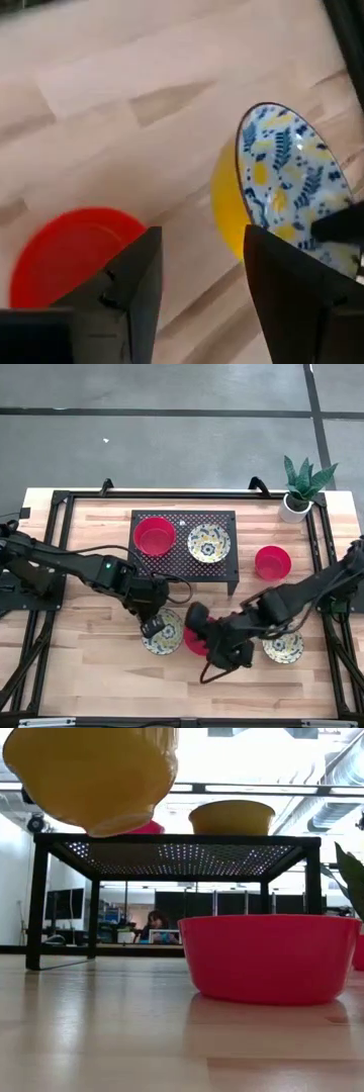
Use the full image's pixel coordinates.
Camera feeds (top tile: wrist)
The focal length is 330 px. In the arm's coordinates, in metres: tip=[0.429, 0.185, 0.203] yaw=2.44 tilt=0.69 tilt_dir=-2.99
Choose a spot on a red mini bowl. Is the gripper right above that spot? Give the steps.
Red mini bowl: pixel (74, 257)
Going straight down, the gripper lands at: (76, 233)
Error right in the picture ≈ -0.001 m
Error up in the picture ≈ -0.020 m
Picture right, in the arm's axes = (cos(yaw), sin(yaw)) = (cos(2.44), sin(2.44)) = (-0.764, 0.645)
Picture up, in the arm's axes = (-sin(yaw), cos(yaw)) = (-0.645, -0.764)
Move = error right × picture right + error up × picture up = -0.001 × (-0.764, 0.645) + (-0.020) × (-0.645, -0.764) = (0.014, 0.015) m
Target = tip + move = (0.429, 0.185) + (0.014, 0.015) = (0.443, 0.200) m
Length of the move = √(0.014² + 0.015²) = 0.021 m
Lined up (within 0.02 m)? 0.021 ≥ 0.02, so no
